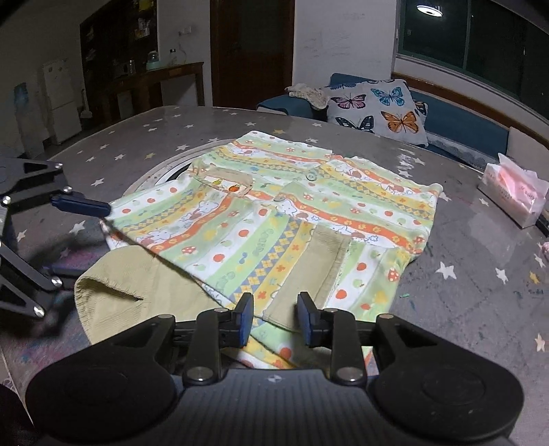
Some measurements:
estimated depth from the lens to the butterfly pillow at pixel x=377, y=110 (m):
1.264
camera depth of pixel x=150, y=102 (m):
2.419
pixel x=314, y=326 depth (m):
0.096
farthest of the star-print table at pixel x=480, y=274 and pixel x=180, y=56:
pixel x=180, y=56
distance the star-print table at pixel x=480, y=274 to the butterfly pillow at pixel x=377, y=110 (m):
1.374
